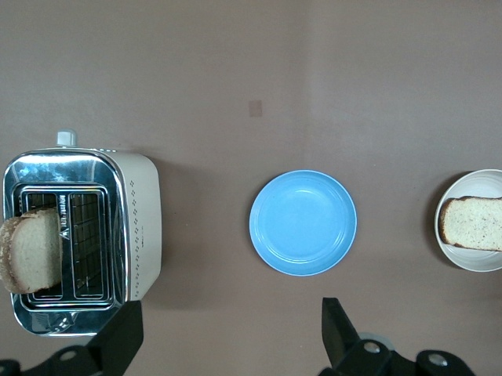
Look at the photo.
Is the right half of the image free of the toaster? yes
To put the toaster at the image centre by turning the camera, should the camera turn left or right? left
